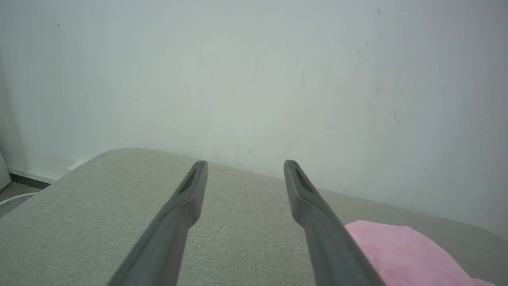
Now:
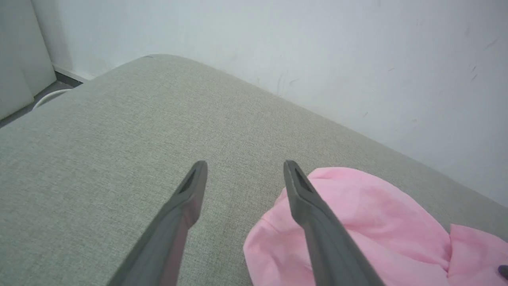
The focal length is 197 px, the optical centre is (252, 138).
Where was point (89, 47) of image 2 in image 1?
[47, 146]
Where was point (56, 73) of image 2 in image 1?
[11, 175]
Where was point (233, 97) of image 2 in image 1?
hidden
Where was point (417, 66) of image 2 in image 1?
[349, 121]
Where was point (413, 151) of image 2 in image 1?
[375, 192]
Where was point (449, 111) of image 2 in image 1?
[390, 152]
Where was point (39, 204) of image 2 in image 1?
out of view
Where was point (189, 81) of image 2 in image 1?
[142, 176]
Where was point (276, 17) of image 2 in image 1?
[222, 101]
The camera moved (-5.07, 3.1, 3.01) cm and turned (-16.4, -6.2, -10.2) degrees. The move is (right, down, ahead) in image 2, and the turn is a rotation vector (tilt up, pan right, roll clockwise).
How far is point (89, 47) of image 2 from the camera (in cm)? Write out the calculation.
In image 1: (47, 146)
Lens distortion: too large to triangulate
Depth: about 64.0 cm
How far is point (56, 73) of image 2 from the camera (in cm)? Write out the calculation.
In image 1: (11, 175)
Lens distortion: too large to triangulate
Depth: about 75.1 cm
